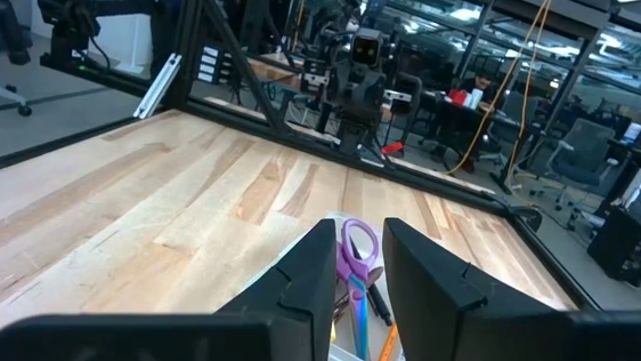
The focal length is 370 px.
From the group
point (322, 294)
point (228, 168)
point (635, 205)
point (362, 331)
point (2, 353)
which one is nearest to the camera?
point (2, 353)

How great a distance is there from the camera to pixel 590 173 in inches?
137.38

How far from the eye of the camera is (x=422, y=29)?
160.55 inches

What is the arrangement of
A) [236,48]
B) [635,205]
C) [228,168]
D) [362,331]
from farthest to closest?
[635,205] → [236,48] → [228,168] → [362,331]

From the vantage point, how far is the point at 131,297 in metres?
0.294

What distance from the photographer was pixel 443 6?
13.069 feet

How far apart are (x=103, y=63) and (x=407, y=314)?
90.9 cm

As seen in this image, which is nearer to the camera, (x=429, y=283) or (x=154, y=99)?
(x=429, y=283)

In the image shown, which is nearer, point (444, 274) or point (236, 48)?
point (444, 274)

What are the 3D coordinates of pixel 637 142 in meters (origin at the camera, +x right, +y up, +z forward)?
(3.071, 0.370, 3.451)

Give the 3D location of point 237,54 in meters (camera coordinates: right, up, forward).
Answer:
(-0.158, 0.242, 0.711)

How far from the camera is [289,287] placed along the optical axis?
6.6cm

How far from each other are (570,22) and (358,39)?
175.84 inches

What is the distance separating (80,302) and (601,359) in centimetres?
32.7

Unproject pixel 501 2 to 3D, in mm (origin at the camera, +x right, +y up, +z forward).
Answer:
(1953, 1917, 3884)

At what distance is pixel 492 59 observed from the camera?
4024 mm

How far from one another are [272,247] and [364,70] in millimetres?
313

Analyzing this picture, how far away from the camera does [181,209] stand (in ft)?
1.420

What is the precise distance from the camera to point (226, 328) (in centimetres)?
3.5

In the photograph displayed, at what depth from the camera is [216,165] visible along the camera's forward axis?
0.566 metres

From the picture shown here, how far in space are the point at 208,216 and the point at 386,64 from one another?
0.349m

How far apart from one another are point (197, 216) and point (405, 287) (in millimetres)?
376

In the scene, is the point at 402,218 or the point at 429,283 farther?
the point at 402,218
